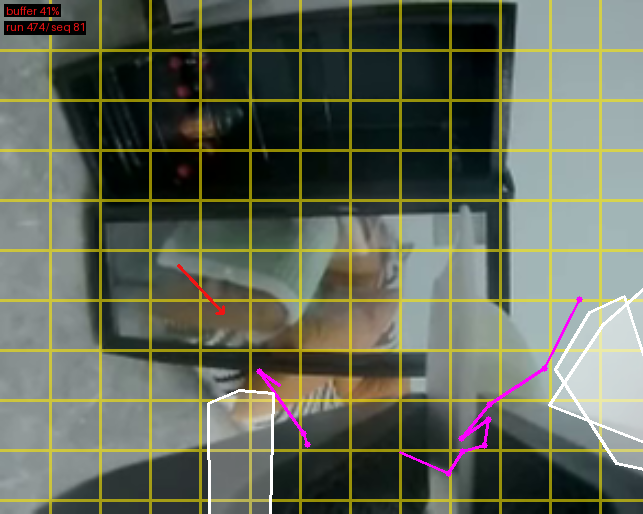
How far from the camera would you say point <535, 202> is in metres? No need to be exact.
1.09
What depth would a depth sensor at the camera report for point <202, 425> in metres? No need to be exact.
1.28
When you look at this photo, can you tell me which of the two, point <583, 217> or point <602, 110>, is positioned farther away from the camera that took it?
point <583, 217>
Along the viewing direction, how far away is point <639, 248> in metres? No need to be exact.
1.09
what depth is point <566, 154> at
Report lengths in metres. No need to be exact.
0.95
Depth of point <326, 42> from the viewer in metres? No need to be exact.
0.83
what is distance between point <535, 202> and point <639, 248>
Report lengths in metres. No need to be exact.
0.55
